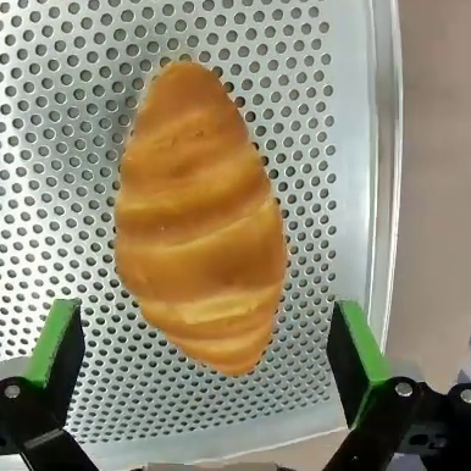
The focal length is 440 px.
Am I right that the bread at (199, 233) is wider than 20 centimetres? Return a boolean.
false
